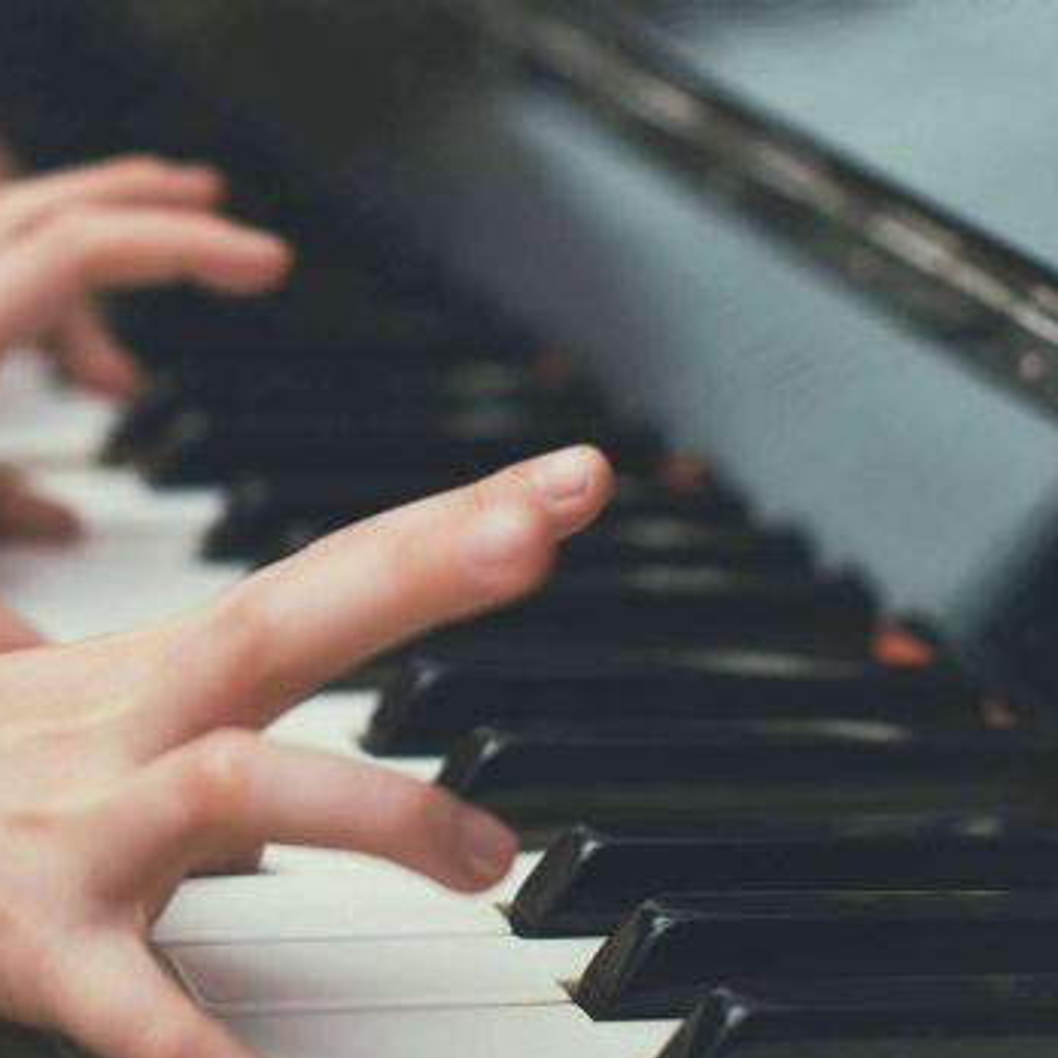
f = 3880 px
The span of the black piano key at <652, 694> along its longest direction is 8.7 centimetres.
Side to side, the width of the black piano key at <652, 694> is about 0.9 centimetres.
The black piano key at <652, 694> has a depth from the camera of 56.8 centimetres.
